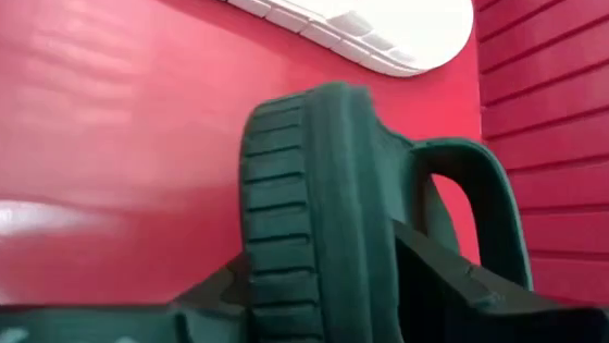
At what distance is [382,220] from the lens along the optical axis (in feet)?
0.216

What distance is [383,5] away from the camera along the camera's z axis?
20.9 cm

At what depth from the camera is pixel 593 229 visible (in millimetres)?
232

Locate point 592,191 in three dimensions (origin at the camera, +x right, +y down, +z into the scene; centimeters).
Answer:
(19.6, 1.3, 23.5)

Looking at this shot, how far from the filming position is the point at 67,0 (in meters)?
0.170

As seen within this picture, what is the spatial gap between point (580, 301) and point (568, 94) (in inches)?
5.77

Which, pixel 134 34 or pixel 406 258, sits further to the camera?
pixel 134 34

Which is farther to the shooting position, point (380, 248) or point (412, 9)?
point (412, 9)

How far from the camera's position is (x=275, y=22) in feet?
0.725

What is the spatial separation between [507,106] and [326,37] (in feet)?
0.567

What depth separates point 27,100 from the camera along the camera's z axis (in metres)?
0.156

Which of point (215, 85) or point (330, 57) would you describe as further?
point (330, 57)

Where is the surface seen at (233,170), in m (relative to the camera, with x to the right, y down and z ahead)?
(-0.040, -0.001, 0.197)

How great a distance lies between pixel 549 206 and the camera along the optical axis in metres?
0.258

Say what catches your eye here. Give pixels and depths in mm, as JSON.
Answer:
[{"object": "pink slide", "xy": [360, 10], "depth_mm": 208}]

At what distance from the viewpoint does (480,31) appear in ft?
1.064

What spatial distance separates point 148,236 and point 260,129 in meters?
0.125

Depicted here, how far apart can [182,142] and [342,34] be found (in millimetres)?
121
